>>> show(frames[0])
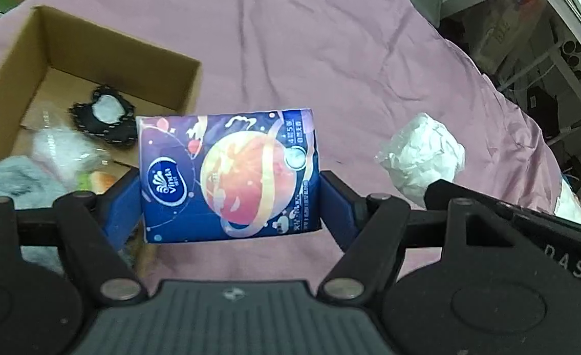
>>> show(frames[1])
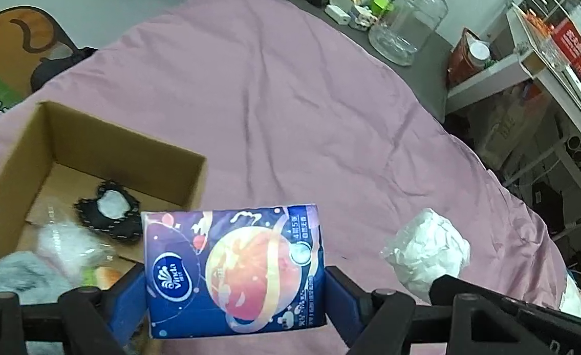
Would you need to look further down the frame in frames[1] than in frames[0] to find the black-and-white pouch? yes
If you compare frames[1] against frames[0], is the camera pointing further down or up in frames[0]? down
